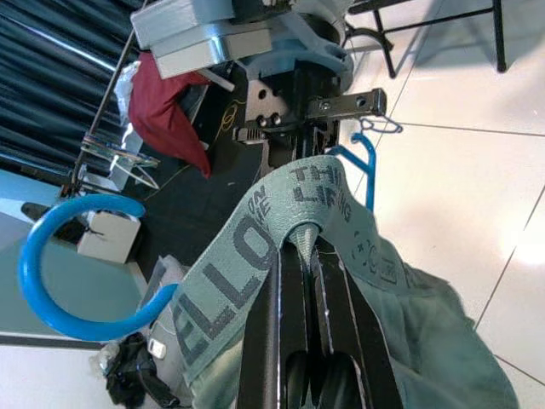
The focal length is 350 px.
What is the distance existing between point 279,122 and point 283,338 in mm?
147

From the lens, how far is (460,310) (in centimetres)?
20.1

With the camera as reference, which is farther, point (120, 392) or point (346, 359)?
point (120, 392)

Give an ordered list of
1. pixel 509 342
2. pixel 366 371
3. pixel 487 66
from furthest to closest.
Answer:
pixel 487 66 > pixel 509 342 > pixel 366 371

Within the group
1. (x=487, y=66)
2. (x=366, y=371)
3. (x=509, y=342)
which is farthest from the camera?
(x=487, y=66)

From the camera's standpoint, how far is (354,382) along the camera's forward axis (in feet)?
0.210

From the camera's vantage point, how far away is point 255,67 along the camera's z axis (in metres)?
0.199

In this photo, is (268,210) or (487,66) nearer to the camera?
(268,210)

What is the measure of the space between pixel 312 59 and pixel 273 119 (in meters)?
0.039

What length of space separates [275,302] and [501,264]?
95.5 cm

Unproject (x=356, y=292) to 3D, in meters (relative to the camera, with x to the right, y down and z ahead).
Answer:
(0.019, 0.021, 0.080)

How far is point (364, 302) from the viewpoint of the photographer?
0.256 ft

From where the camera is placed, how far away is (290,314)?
73mm

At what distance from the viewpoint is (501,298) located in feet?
2.699

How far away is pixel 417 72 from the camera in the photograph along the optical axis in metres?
1.168

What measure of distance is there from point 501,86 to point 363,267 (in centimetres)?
106.3

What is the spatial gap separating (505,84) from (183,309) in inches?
43.81

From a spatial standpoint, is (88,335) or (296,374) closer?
(296,374)

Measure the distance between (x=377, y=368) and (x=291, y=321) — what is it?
19 mm

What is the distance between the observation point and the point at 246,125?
215 millimetres

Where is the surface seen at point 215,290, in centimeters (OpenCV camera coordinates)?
(-2.3, 3.5, 13.6)

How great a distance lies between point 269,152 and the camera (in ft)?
0.698

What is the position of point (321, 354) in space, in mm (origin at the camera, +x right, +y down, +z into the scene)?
(10, 31, 71)
